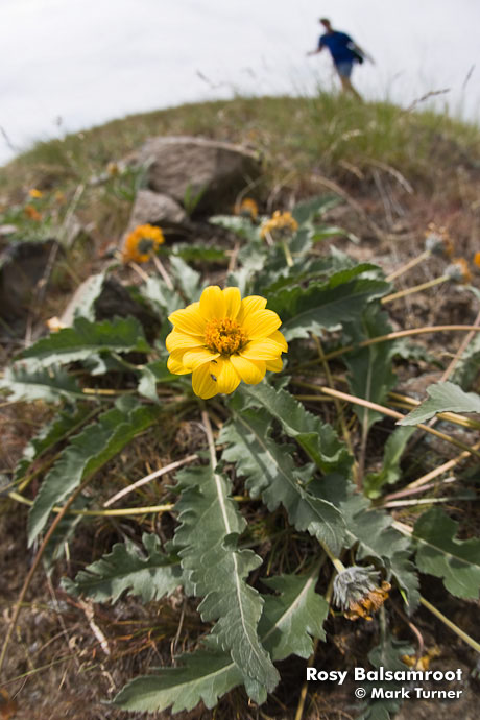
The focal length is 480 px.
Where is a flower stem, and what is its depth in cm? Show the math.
Position in the image: (414, 289)
Opposite edges: (380, 301), (449, 278)
Span in the image = sqrt((449 - 380)^2 + (301 - 278)^2) = 73 px
Physical span: about 4.6 cm
Distance = focal length * physical span / span in the image = 480 * 4.6 / 73 = 30.2 cm
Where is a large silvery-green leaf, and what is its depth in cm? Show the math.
Position in the image: (222, 571)
Opposite edges: (191, 469), (268, 690)
Span in the image = sqrt((268 - 191)^2 + (690 - 469)^2) = 234 px
Physical span: about 10.1 cm
Distance = focal length * physical span / span in the image = 480 * 10.1 / 234 = 20.7 cm
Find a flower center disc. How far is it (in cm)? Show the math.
Position in the image: (224, 336)
Opposite edges: (205, 331), (246, 341)
Span in the image = sqrt((246 - 205)^2 + (341 - 331)^2) = 42 px
Physical span: about 1.9 cm
Distance = focal length * physical span / span in the image = 480 * 1.9 / 42 = 21.7 cm
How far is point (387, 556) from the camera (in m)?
0.21
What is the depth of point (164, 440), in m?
0.28
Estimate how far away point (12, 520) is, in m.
0.29
